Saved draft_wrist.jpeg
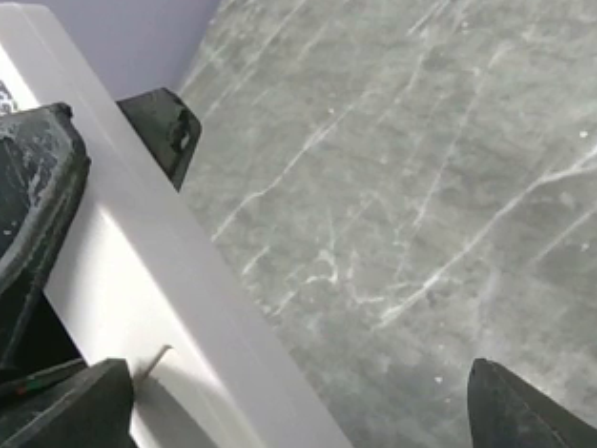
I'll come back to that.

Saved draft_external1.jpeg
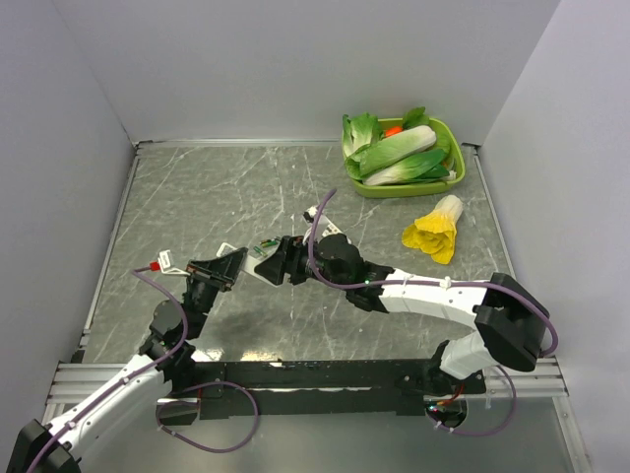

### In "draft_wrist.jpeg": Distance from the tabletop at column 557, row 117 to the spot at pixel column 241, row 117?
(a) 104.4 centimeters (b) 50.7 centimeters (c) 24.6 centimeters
c

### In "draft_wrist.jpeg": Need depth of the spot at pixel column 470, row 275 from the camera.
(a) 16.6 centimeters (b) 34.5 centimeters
b

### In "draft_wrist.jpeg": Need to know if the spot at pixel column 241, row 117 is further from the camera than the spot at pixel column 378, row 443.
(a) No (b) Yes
b

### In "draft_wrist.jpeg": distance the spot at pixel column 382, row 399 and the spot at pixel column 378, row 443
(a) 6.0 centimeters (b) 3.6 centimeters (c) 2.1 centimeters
c

